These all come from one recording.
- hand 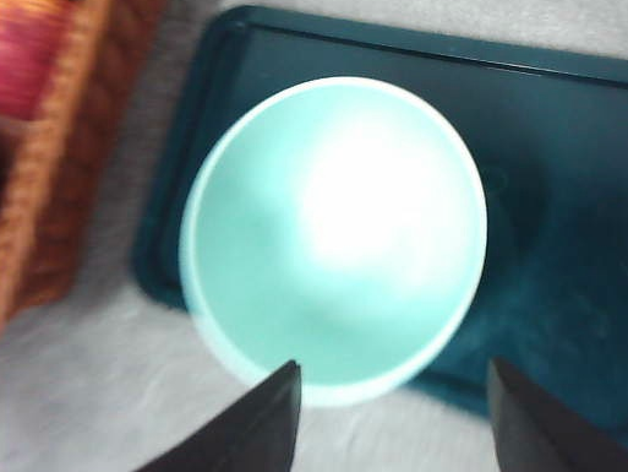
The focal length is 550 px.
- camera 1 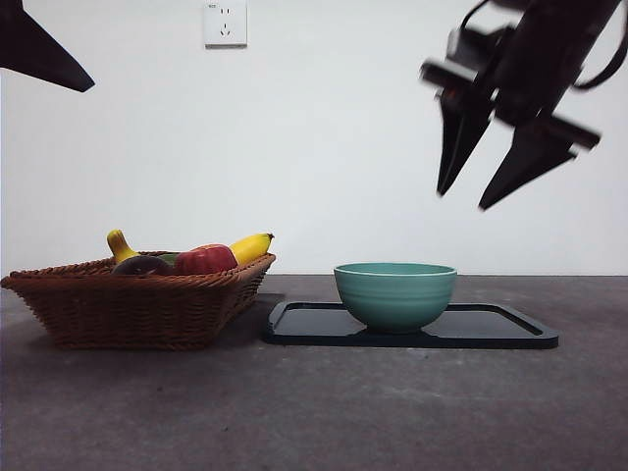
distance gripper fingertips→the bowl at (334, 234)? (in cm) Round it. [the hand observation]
Around 15 cm.
